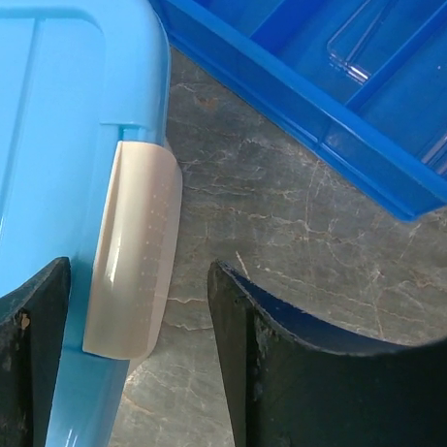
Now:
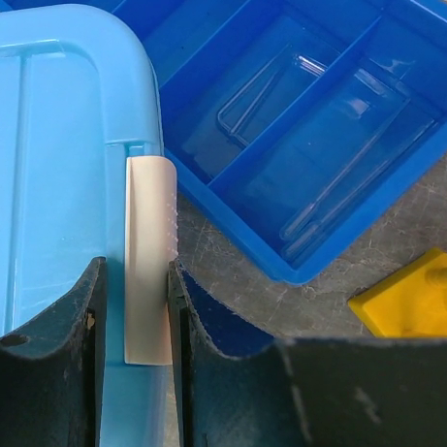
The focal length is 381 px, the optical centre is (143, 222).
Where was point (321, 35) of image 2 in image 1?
out of view
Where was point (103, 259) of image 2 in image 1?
moved
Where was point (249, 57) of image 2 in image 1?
out of view
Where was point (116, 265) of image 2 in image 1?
moved
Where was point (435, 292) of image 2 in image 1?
out of view
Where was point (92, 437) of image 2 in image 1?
on the gripper
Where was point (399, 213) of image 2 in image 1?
out of view
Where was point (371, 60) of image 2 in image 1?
out of view
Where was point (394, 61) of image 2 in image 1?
out of view
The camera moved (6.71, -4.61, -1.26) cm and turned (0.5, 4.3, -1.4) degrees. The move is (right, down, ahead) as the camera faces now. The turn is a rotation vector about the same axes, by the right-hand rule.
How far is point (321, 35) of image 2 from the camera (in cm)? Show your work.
In image 1: out of view, so can't triangulate
Depth by eye ≈ 32.0 cm
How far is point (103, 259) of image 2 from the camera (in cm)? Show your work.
In image 1: it moved, so can't triangulate
Depth by eye ≈ 14.4 cm
